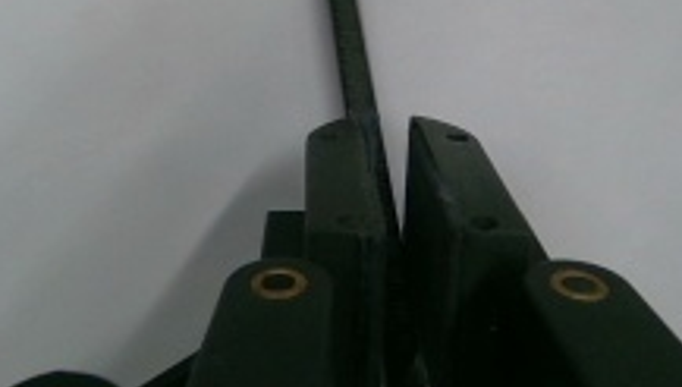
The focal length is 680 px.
What is the range offset of the surface at column 485, row 127 behind the surface at column 275, row 272 in inches? Number only. Answer: 2.1
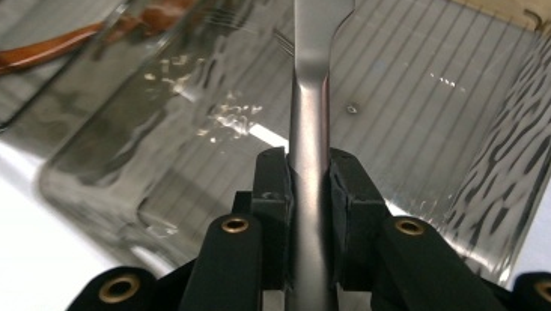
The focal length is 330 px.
What is the range offset of the surface at column 137, row 245 behind the surface at column 100, row 63 in inches? Number only. Answer: 1.5
